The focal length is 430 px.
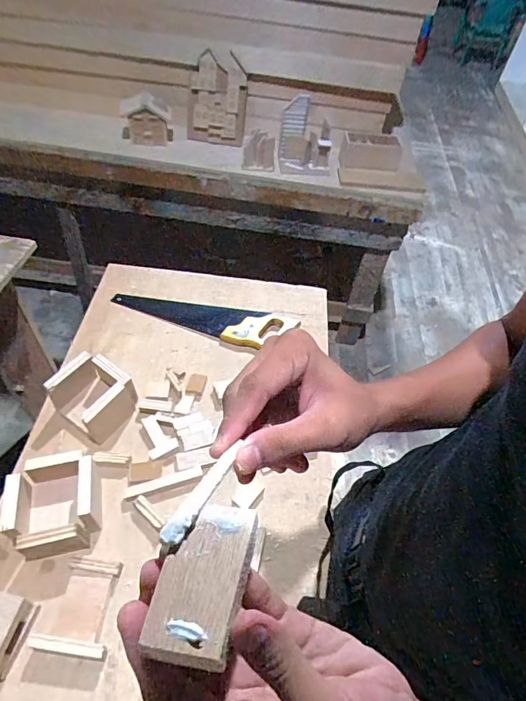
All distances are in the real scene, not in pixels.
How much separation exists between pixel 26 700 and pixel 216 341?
615mm

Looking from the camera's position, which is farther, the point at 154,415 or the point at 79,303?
the point at 79,303

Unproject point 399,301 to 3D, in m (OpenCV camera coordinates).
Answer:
(0.652, -0.235, 2.043)

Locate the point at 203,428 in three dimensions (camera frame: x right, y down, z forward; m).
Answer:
(-0.105, 0.139, 0.761)

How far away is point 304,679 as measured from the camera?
0.184 meters

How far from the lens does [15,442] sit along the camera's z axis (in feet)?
4.742

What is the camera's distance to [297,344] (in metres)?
0.274

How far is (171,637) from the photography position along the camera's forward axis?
17.6 centimetres

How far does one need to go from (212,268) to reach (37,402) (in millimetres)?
918

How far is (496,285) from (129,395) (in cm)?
202.2

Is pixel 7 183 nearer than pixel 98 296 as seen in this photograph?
No

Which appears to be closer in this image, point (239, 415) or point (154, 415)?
point (239, 415)

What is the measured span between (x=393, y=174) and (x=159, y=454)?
1186 mm

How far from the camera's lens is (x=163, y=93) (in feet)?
4.386

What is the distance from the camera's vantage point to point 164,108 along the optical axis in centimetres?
135.3

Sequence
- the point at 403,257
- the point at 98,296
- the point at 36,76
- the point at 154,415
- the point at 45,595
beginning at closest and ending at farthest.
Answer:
the point at 45,595
the point at 154,415
the point at 98,296
the point at 36,76
the point at 403,257

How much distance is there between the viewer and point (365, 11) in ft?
4.153

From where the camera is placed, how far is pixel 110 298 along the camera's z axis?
0.955m

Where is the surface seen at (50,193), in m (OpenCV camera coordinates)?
(-0.720, -0.532, 1.448)

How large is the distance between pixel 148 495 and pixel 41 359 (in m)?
0.719

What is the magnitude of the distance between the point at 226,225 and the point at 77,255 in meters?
0.655

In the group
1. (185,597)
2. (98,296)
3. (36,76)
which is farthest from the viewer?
(36,76)

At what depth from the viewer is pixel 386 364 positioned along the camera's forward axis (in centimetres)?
183.4
